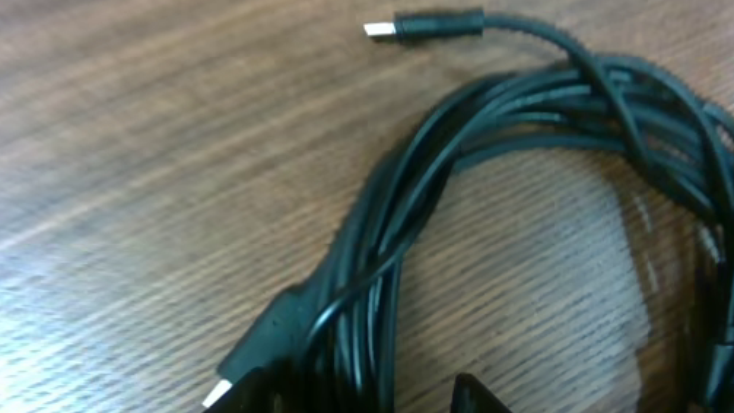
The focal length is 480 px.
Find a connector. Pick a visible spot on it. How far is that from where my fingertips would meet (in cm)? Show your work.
Where the fingertips would meet: pixel (363, 394), depth ~ 9.5 cm
Connector: pixel (431, 24), depth ~ 12.3 cm
Ahead = object depth - fingertip depth = 12.3 - 9.5 = 2.8 cm
Right of the fingertips ~ 1.7 cm
Down from the fingertips ~ -8.7 cm
Total distance = sqrt(ahead**2 + right**2 + down**2) = sqrt(2.8**2 + 1.7**2 + (-8.7)**2) = 9.3 cm
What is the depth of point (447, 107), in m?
0.11
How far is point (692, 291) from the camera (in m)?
0.13
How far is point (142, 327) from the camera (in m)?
0.10
